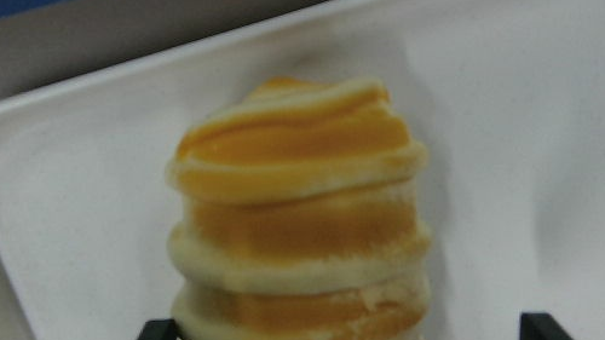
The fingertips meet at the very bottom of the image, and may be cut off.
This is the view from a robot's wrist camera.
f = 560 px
distance camera to the plate at pixel column 530, row 58: 6.4 inches.
TCP lateral offset to the plate at pixel column 530, row 58: Right: 2.1 inches.
